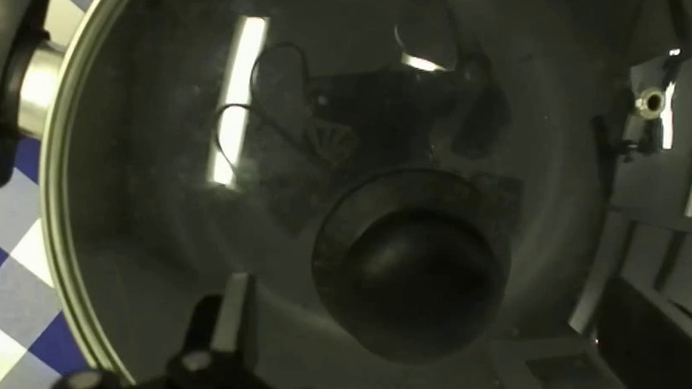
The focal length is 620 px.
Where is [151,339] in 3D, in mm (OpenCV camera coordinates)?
(-80, 59, 249)

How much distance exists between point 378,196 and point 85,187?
114mm

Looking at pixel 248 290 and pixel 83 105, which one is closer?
pixel 248 290

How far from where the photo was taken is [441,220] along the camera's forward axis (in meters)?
0.174

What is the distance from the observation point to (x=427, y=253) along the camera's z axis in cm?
17.1

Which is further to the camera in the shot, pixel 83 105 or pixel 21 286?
pixel 21 286

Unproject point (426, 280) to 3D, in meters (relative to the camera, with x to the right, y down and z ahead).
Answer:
(0.022, 0.024, 0.172)

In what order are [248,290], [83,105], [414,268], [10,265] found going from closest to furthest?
[248,290]
[414,268]
[83,105]
[10,265]

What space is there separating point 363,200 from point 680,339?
0.088 metres

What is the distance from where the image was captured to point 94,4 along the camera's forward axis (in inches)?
7.73

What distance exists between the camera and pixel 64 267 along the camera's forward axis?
0.219 metres

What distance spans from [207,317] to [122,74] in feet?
0.402

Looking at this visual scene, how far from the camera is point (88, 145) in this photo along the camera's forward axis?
22.4cm

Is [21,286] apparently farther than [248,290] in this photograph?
Yes

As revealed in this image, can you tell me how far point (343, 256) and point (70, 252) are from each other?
0.108 metres

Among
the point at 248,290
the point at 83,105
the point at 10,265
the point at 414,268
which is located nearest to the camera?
the point at 248,290

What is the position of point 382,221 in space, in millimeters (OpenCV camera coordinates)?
(10, 8, 177)

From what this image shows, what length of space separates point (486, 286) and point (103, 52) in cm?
14.5

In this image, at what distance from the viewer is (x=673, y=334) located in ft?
0.437

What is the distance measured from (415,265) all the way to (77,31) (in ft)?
0.427

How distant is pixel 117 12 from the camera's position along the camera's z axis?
7.91 inches

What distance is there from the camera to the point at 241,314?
0.132m

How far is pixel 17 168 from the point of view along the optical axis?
0.322 m
